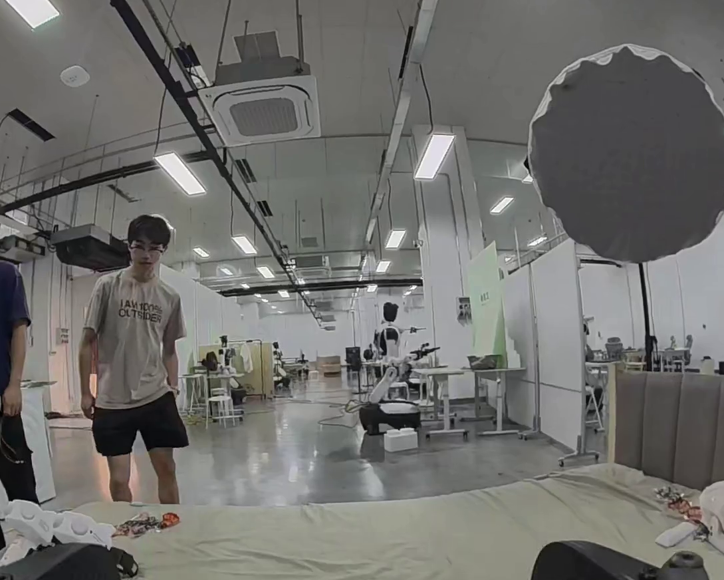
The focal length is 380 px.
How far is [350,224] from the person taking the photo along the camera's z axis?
8.53m

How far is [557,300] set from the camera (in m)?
3.08

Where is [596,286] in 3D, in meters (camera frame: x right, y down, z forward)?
(6.047, -0.333, 8.650)

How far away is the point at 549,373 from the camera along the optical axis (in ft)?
10.67

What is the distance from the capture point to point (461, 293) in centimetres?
621.4

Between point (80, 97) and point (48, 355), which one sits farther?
point (48, 355)

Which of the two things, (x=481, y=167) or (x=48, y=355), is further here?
(x=481, y=167)

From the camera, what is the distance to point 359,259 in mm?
8222

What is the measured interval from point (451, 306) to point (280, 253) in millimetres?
3880

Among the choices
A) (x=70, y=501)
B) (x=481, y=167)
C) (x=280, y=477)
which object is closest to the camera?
(x=70, y=501)

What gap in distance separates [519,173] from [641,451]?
749.8 centimetres

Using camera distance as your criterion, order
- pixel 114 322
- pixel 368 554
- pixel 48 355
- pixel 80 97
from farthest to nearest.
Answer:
pixel 48 355 → pixel 80 97 → pixel 114 322 → pixel 368 554

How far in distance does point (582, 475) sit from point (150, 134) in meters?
7.12

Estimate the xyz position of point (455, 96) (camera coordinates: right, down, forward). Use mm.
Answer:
(1591, -3298, 5838)

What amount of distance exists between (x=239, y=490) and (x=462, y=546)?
2.30 meters

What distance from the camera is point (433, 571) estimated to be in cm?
63.0

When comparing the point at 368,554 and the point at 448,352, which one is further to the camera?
the point at 448,352

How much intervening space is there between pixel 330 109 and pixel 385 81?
111.1cm

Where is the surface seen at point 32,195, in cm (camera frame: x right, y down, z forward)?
(-513.2, -181.3, 440.8)

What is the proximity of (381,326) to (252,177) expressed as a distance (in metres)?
5.04

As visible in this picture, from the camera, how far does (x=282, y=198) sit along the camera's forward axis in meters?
8.24

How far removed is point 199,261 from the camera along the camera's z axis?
25.342 feet

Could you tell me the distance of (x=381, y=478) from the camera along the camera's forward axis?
2652 millimetres
